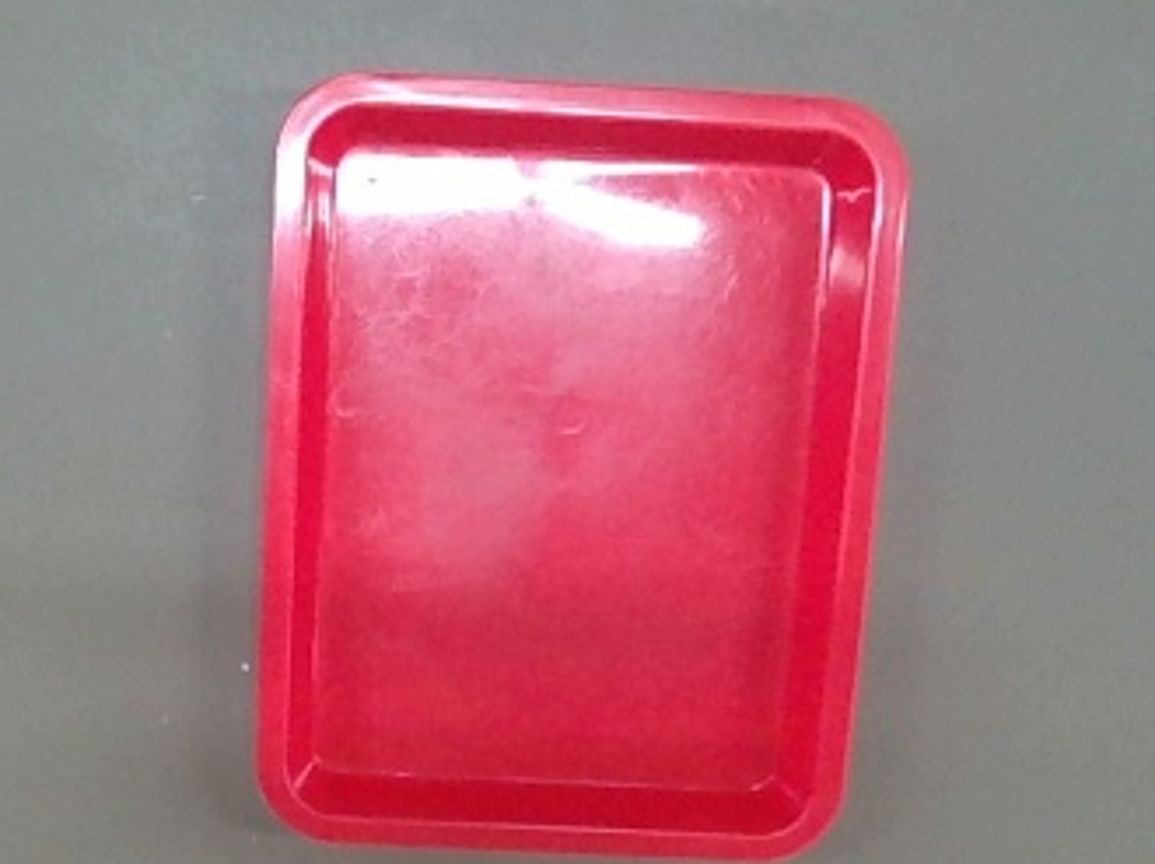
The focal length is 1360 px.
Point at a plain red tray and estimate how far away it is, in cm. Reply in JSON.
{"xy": [565, 459], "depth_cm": 60.7}
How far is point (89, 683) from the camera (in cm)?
62.5
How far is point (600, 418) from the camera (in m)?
0.60
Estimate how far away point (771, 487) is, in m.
0.61
